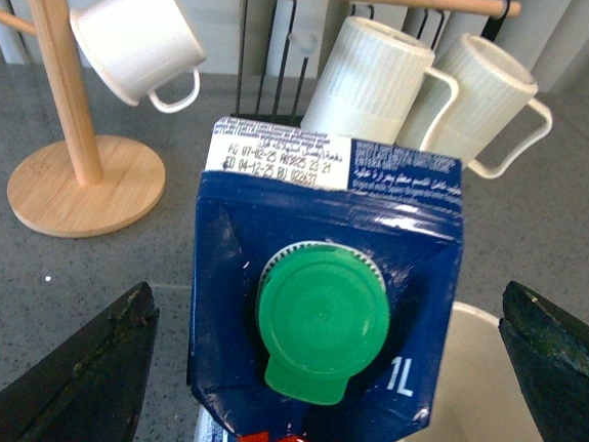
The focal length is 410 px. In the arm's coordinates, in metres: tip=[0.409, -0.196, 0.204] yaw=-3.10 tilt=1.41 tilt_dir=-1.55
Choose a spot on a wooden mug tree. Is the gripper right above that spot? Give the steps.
Wooden mug tree: at (58, 82)
Spot straight below the gripper: (320, 288)
Error right in the picture: about -0.159 m
Error up in the picture: about 0.209 m
Picture right, in the arm's axes = (cos(yaw), sin(yaw)) = (cos(-3.10), sin(-3.10)) = (-0.999, -0.042)
Picture up, in the arm's axes = (-sin(yaw), cos(yaw)) = (0.042, -0.999)
Move = error right * picture right + error up * picture up = -0.159 * (-0.999, -0.042) + 0.209 * (0.042, -0.999) = (0.168, -0.202) m
Target = tip + move = (0.409, -0.196) + (0.168, -0.202) = (0.577, -0.398) m
Length of the move = sqrt(0.168^2 + (-0.202)^2) = 0.263 m
Lined up (within 0.02 m)? 0.263 >= 0.02, so no
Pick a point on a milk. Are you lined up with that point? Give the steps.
Milk: at (326, 309)
Spot straight below the gripper: (320, 288)
Error right in the picture: about 0.000 m
Error up in the picture: about -0.012 m
Picture right, in the arm's axes = (cos(yaw), sin(yaw)) = (cos(-3.10), sin(-3.10)) = (-0.999, -0.042)
Picture up, in the arm's axes = (-sin(yaw), cos(yaw)) = (0.042, -0.999)
Move = error right * picture right + error up * picture up = 0.000 * (-0.999, -0.042) + (-0.012) * (0.042, -0.999) = (-0.001, 0.012) m
Target = tip + move = (0.409, -0.196) + (-0.001, 0.012) = (0.408, -0.184) m
Length of the move = sqrt((-0.001)^2 + 0.012^2) = 0.012 m
Lined up (within 0.02 m)? 0.012 < 0.02, so yes
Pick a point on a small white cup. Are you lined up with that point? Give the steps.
Small white cup: at (141, 36)
Spot straight below the gripper: (320, 288)
Error right in the picture: about -0.099 m
Error up in the picture: about 0.209 m
Picture right, in the arm's axes = (cos(yaw), sin(yaw)) = (cos(-3.10), sin(-3.10)) = (-0.999, -0.042)
Picture up, in the arm's axes = (-sin(yaw), cos(yaw)) = (0.042, -0.999)
Move = error right * picture right + error up * picture up = -0.099 * (-0.999, -0.042) + 0.209 * (0.042, -0.999) = (0.108, -0.205) m
Target = tip + move = (0.409, -0.196) + (0.108, -0.205) = (0.517, -0.401) m
Length of the move = sqrt(0.108^2 + (-0.205)^2) = 0.232 m
Lined up (within 0.02 m)? 0.232 >= 0.02, so no
